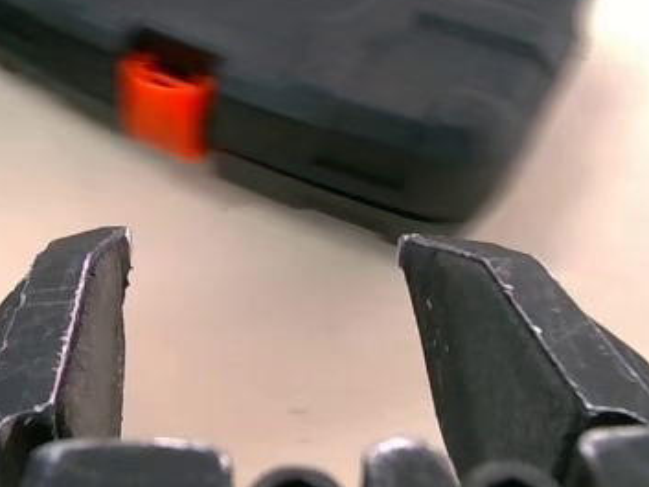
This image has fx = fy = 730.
[request] Depth estimate for the surface at (341, 184), please.
[reply] Roughly 24.4 centimeters
[request] What's the camera's distance to the surface at (350, 11)?
[reply] Roughly 24.6 centimeters
[request] Could you estimate how far the surface at (199, 61) is from the camera?
[reply] Roughly 23.5 centimeters
[request] Could you work out the distance between the surface at (61, 11) and the surface at (199, 61)?
[reply] Roughly 5.6 centimeters
[request] If you stretched a string from the surface at (341, 184) straight to the surface at (350, 11), how long would it be?
[reply] Roughly 5.8 centimeters
[request] Tell me how far into the scene the surface at (559, 337) sits, measured from the camera.
[reply] Roughly 7.2 centimeters
[request] What's the depth of the surface at (388, 45) in this frame?
[reply] Roughly 23.9 centimeters
[request] The surface at (559, 337) and the surface at (388, 45): distance?
[reply] Roughly 18.2 centimeters
